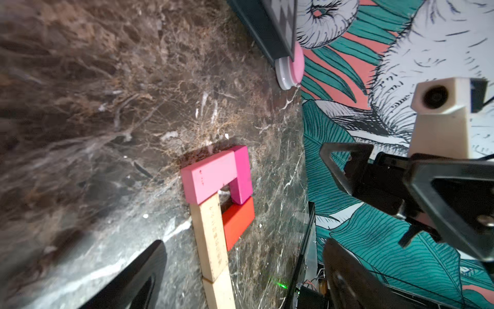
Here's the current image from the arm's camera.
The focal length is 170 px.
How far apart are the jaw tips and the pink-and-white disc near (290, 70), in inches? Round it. 12 inches, roughly.
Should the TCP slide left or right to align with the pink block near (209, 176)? left
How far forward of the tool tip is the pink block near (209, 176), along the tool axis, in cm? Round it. Something like 7 centimetres.
